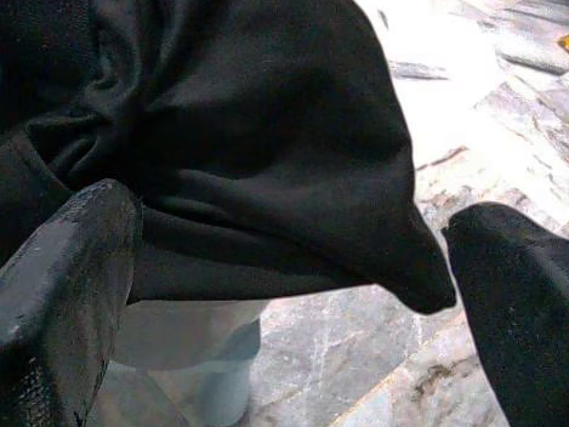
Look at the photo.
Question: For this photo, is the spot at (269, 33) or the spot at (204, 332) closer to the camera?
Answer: the spot at (269, 33)

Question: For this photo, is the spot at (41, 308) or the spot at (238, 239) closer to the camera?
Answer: the spot at (41, 308)

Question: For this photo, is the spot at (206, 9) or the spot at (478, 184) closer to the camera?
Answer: the spot at (206, 9)

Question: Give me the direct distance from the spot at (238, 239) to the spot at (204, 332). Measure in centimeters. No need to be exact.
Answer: 21 centimetres

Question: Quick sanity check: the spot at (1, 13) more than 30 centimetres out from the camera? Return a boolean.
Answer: false

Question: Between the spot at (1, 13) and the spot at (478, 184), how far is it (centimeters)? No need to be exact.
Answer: 114 centimetres

